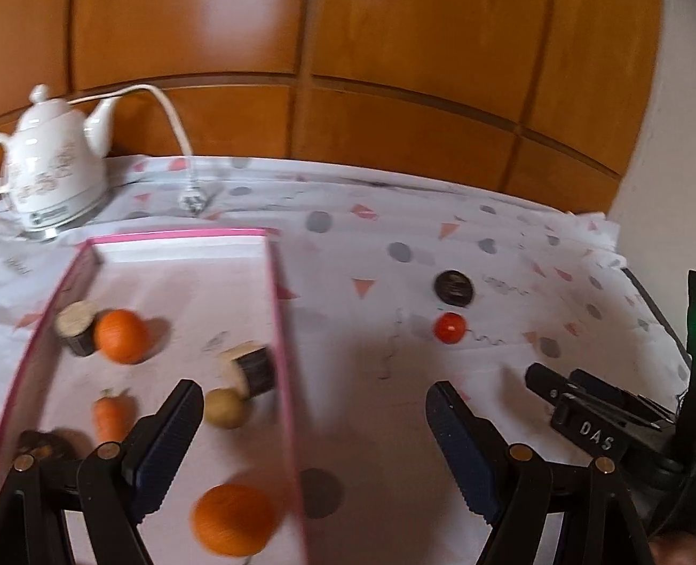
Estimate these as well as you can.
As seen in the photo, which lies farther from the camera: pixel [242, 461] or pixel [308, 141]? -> Pixel [308, 141]
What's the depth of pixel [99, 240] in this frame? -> 9.8 in
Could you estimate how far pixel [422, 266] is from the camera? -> 14.4 in
